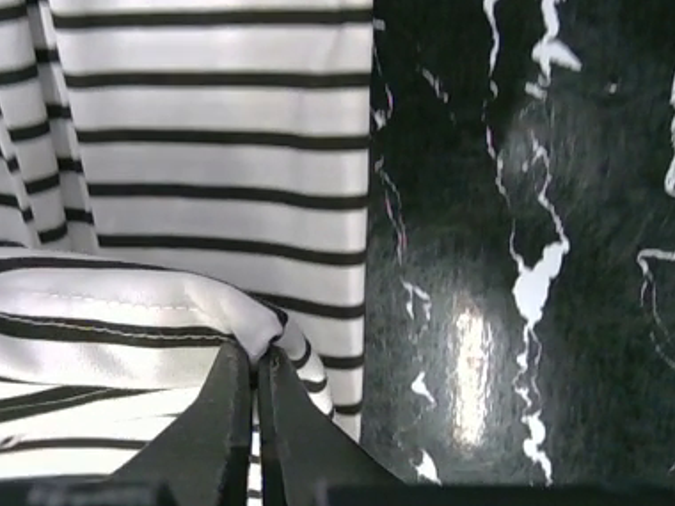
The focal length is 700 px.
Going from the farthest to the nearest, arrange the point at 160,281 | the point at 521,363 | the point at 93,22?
the point at 521,363
the point at 93,22
the point at 160,281

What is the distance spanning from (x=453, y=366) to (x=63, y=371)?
13.7 cm

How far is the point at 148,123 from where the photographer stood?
22.3cm

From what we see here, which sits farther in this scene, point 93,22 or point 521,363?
point 521,363

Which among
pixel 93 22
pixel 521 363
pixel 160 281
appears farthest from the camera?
pixel 521 363

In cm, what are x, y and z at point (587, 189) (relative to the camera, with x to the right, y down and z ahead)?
(7.4, -1.9, 21.7)

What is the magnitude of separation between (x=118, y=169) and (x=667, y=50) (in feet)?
0.552

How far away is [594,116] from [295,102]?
0.087m

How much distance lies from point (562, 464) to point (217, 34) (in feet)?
0.604

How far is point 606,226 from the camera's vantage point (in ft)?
0.719

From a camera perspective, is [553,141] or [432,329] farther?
[432,329]

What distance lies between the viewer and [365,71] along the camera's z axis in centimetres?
21.1

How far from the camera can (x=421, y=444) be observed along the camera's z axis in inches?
10.00

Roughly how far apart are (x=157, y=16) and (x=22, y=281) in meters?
0.099

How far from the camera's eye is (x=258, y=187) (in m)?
0.226

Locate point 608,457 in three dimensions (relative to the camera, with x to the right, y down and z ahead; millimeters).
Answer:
(91, 69, 244)

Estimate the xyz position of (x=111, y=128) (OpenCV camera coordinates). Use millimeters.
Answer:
(-75, -41, 224)

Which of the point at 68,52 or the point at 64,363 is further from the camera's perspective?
the point at 68,52

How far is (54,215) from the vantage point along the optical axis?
238mm

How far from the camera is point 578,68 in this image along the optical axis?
20.6 centimetres

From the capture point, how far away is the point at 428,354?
0.794ft

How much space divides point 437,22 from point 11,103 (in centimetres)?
13.8

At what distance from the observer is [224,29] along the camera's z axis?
21.0 centimetres
